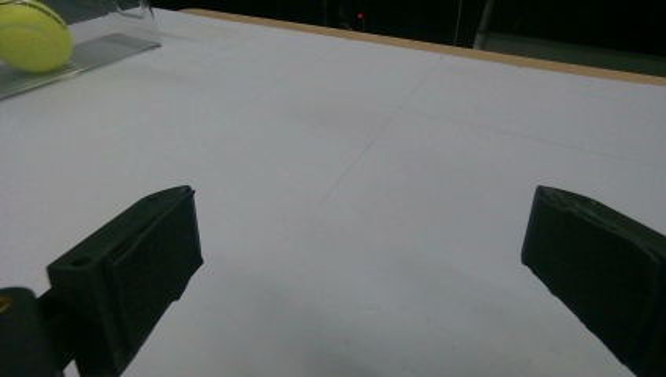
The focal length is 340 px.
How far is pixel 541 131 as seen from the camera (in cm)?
25.9

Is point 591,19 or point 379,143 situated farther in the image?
point 591,19

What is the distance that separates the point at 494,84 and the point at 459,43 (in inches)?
52.72

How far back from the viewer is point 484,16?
4.500 feet

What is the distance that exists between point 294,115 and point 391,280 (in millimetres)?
167

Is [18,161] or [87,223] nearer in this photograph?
[87,223]

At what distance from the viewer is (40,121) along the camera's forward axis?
10.66 inches

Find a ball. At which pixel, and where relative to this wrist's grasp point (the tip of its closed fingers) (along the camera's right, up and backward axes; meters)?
(32,35), offset (-0.279, 0.144, -0.193)

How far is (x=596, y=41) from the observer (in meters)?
1.226

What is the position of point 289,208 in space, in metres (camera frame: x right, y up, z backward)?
(-0.024, -0.011, -0.194)

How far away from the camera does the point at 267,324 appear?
14.1 centimetres

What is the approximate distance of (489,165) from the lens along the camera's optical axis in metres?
0.225

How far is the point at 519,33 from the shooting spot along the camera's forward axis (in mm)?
1341

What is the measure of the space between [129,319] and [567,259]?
93 mm

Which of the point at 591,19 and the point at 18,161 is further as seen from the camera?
the point at 591,19

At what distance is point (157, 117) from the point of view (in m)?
0.276

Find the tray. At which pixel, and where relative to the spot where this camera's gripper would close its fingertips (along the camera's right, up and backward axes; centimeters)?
[96, 52], offset (-25.9, 15.0, -24.6)

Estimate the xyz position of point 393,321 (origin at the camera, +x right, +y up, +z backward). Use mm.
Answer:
(26, -56, -142)
